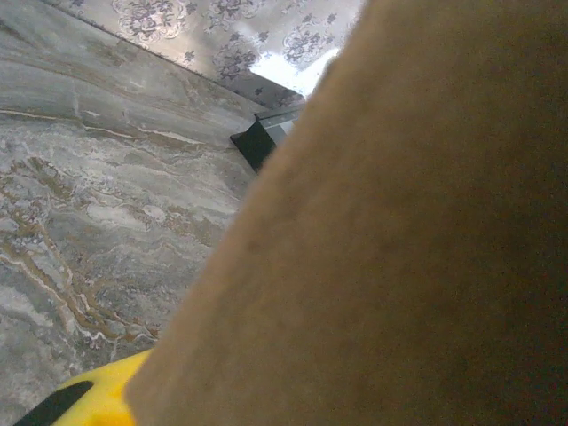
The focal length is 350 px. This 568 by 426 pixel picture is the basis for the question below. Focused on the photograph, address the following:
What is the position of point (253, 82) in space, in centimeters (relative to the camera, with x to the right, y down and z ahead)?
(-4.6, -17.3, 45.7)

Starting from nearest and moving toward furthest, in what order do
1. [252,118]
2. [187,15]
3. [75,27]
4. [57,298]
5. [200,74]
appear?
[57,298], [75,27], [187,15], [200,74], [252,118]

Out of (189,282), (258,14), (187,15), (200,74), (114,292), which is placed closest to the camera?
(114,292)

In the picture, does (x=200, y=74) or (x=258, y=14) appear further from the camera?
(x=200, y=74)

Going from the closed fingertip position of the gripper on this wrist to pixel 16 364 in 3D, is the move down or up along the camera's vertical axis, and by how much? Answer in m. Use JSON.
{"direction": "down", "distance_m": 0.032}

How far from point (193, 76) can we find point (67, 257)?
0.270 metres

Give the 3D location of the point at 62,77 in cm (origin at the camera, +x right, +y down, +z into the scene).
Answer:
(-16.6, -10.0, 25.3)

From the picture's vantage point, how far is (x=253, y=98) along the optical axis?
0.482 meters

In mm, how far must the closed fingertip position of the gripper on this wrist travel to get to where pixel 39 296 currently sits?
149

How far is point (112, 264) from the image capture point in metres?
0.210

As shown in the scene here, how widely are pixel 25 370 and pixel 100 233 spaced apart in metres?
0.083

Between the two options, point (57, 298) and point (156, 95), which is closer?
point (57, 298)

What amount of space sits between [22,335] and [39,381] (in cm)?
2.3

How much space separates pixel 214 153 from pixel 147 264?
0.504 feet

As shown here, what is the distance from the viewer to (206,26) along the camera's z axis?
35.8cm

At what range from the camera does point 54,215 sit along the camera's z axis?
19.9 centimetres

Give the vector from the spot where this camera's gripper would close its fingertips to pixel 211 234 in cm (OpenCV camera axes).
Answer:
(-6.4, -1.8, 19.4)

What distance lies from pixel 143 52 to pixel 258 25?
127 mm

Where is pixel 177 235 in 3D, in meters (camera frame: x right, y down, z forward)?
(-0.082, 0.016, 0.260)

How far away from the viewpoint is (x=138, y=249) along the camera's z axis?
0.229 metres

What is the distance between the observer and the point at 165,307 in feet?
0.728

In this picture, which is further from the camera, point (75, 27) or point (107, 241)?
point (75, 27)

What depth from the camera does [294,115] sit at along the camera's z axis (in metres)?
0.450

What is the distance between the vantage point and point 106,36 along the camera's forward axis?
1.027ft

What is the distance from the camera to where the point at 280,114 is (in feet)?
1.375

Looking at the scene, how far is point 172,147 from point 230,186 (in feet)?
0.214
